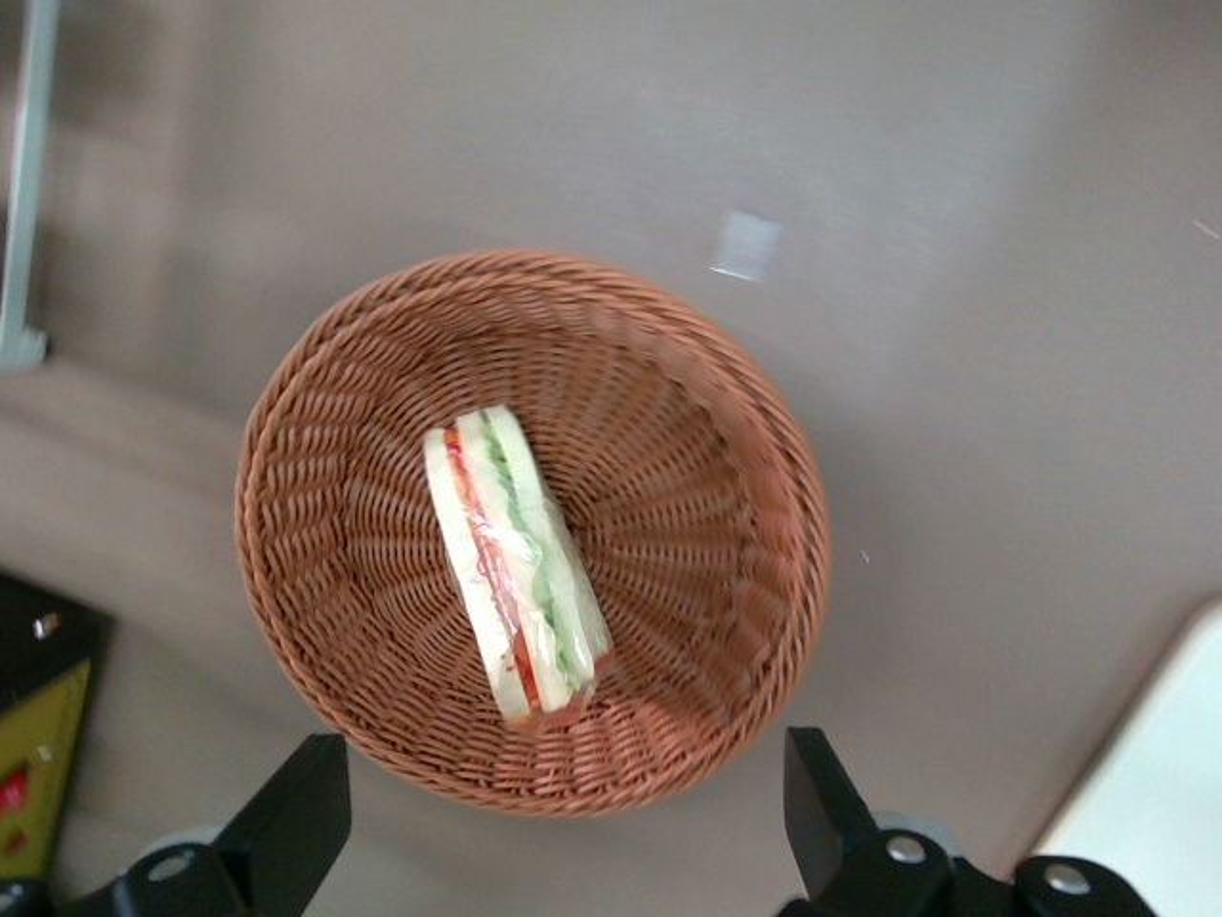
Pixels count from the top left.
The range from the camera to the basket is 15.3 in.
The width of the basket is 11.5 in.
